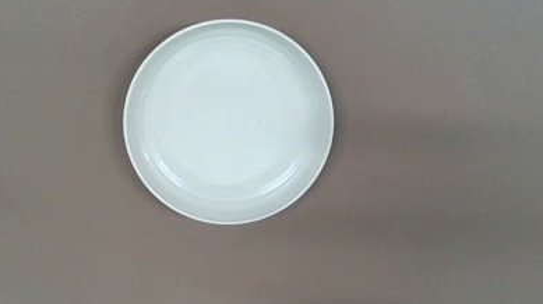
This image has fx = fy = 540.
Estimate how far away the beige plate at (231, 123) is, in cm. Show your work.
Real size ≈ 19.9 cm
Edges: (123, 122), (334, 122)
Apparent size = 334 − 123 = 211 px
Depth = focal length × real size ÷ apparent size = 540 × 19.9 ÷ 211 = 50.9 cm
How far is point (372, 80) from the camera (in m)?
0.525
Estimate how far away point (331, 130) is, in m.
0.517
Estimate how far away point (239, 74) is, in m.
0.511
